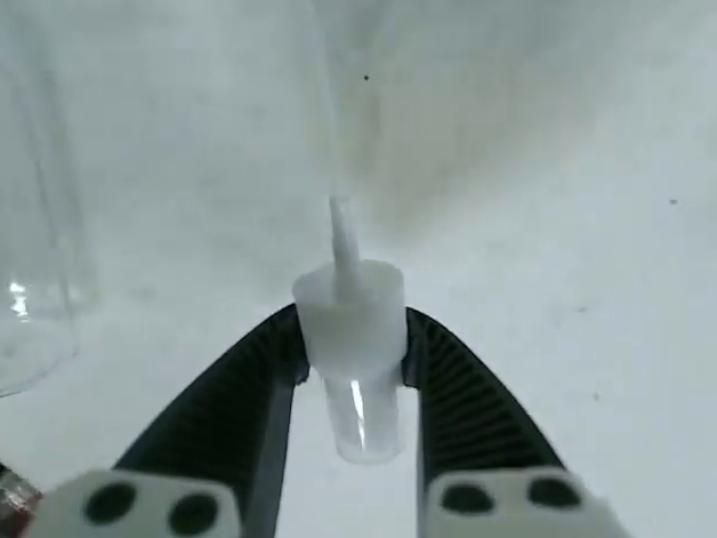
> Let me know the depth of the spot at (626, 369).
Looks like 16.8 centimeters.
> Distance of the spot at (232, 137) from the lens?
Close to 15.6 centimeters.
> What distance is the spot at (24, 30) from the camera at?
Looks like 15.0 centimeters.
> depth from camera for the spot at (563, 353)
It's 16.9 centimeters away.
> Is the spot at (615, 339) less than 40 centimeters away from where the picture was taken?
yes
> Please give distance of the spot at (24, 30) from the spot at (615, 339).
Just about 20.2 centimeters.
